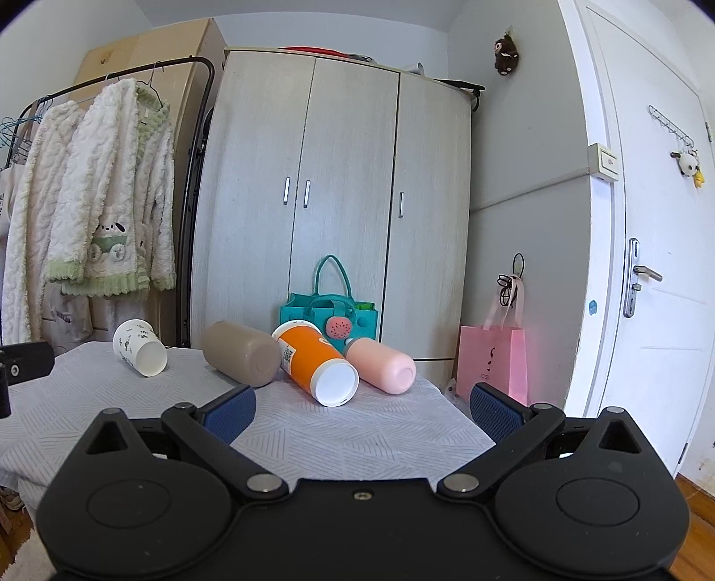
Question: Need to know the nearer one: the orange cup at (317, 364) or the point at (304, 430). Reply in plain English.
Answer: Comparing the orange cup at (317, 364) and the point at (304, 430), the smaller distance from the camera belongs to the point at (304, 430).

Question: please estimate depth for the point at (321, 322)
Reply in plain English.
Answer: By my estimate, the point at (321, 322) is 974 millimetres from the camera.

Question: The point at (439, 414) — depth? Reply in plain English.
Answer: By my estimate, the point at (439, 414) is 393 millimetres from the camera.

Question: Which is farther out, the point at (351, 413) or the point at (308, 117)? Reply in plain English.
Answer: Seen from the camera, of the point at (351, 413) and the point at (308, 117) the further one is the point at (308, 117).

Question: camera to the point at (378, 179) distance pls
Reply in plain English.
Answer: Along the camera's viewing axis, the point at (378, 179) is 1163 millimetres out.

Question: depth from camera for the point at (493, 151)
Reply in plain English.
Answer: Looking through the camera, the point at (493, 151) is about 1135 millimetres away.

